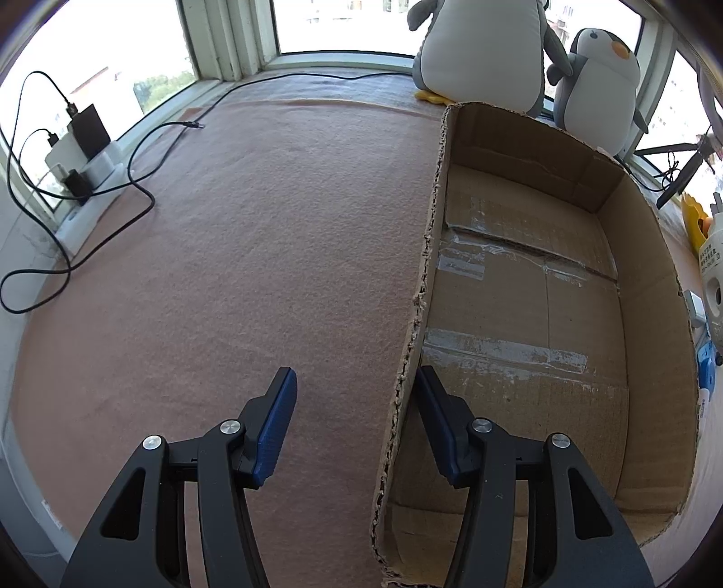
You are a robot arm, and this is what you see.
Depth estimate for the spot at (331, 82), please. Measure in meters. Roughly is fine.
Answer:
Close to 0.32 meters.
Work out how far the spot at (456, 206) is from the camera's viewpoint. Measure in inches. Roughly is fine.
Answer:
7 inches or so.
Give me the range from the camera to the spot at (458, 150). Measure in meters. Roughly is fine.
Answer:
It's about 0.19 meters away.
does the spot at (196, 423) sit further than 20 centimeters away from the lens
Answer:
no
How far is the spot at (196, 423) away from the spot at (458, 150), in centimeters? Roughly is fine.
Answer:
~26 centimeters
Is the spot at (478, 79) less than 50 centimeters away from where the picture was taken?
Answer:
yes
